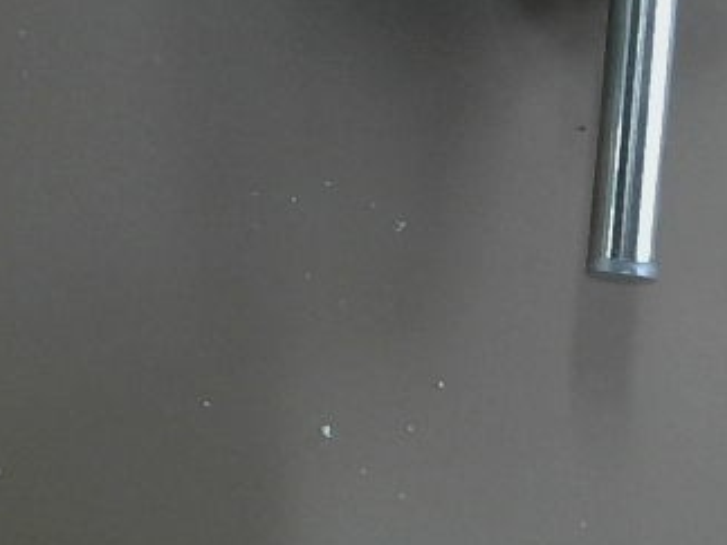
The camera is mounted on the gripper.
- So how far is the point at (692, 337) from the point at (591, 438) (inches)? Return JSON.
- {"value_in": 1.7}
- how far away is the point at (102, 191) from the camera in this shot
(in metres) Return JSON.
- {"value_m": 0.321}
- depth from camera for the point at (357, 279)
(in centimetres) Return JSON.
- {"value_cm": 31.7}
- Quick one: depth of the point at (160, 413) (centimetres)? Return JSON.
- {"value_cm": 31.9}
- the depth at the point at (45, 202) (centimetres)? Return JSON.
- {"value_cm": 32.1}
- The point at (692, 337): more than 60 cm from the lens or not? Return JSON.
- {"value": false}
